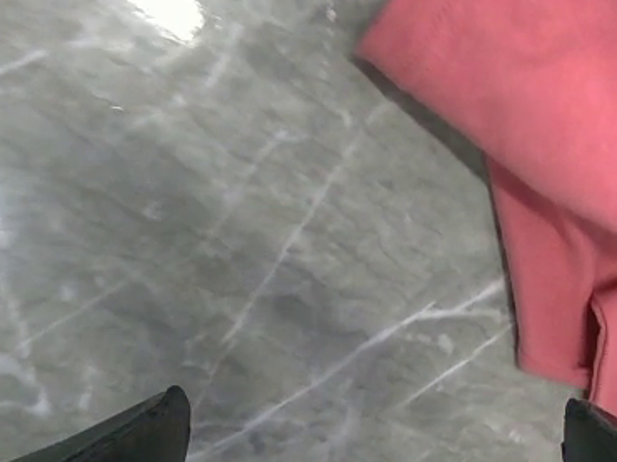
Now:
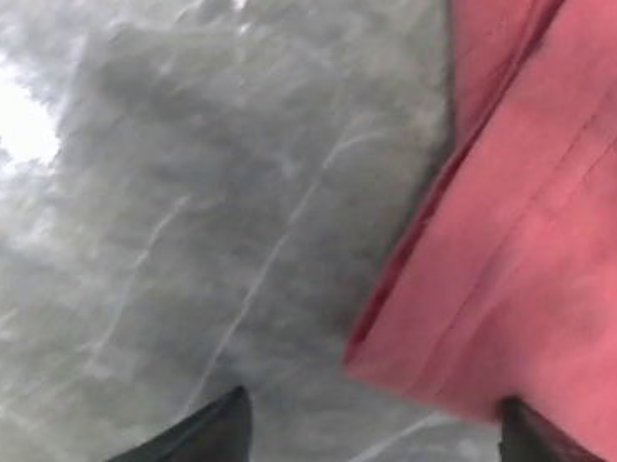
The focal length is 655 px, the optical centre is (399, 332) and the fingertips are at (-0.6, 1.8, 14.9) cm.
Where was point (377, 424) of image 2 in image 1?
[386, 314]
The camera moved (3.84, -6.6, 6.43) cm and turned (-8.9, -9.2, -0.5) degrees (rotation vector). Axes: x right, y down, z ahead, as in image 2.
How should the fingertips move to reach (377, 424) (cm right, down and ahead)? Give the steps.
Match in image 1: (386, 314)
Lens distortion: small
Without the rotation = (386, 314) rotated by (8.9, 9.2, 0.5) degrees = (493, 210)
Disparity in y = 210 - 424 = -214 px
Pixels from centre = 210 - 332 = -122 px
Depth = (focal length * move down - pixels from centre * move ahead) / disparity = (655 * (-6.6) - (-122) * 6.43) / (-214) = (-4323 - (-784.46)) / (-214) = -3538.54 / (-214) = 16.5 cm
Right of the camera = (x - centre x) * depth / focal length = (377 - 399) * 16.5 / 655 = -0.6 cm
Down from the camera = (y - centre y) * depth / focal length = (424 - 332) * 16.5 / 655 = 2.3 cm
From the fingertips = (right, down, depth) - fingertips = (-0.6, 2.3, 16.5) - (-0.6, 1.8, 14.9) = (0.0, 0.5, 1.6) cm
If I closed now, would that point be between the fingertips? maybe
